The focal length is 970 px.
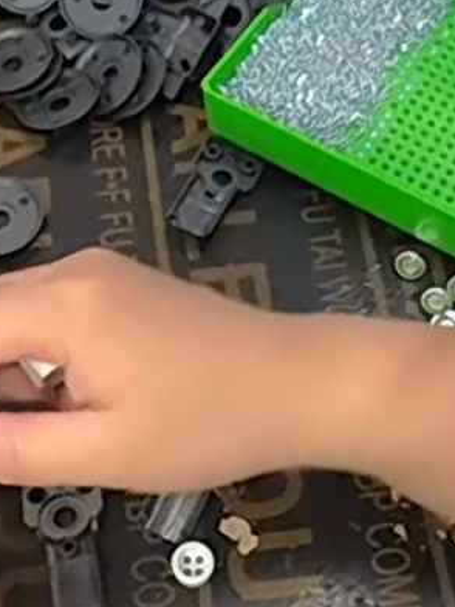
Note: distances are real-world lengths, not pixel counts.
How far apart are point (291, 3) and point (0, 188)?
0.173 m

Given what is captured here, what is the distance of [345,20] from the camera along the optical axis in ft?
1.654

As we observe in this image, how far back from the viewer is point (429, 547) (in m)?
0.403

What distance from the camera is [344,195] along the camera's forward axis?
468 mm

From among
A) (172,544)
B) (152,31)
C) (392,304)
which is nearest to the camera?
(172,544)

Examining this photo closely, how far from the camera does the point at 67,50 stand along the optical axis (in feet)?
1.703

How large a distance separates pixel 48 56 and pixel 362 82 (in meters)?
0.162

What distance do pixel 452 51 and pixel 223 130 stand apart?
130 millimetres

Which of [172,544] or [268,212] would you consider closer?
[172,544]

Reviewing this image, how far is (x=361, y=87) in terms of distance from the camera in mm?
493

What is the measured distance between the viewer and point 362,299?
0.455 metres

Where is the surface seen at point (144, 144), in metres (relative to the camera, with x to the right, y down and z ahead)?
(-0.042, -0.080, 0.502)

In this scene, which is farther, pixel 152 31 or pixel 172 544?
pixel 152 31

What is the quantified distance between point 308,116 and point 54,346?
239 mm

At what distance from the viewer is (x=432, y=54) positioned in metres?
0.508

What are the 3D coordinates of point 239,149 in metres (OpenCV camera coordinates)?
(0.006, -0.076, 0.487)

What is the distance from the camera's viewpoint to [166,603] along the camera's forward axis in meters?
0.393

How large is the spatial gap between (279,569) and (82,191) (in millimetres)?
209

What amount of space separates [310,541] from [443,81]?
246 millimetres

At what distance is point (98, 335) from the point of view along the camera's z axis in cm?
28.5

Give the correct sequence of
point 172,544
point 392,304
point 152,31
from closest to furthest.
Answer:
point 172,544 < point 392,304 < point 152,31

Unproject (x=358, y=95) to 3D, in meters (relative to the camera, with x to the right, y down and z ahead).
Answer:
(0.066, -0.104, 0.492)
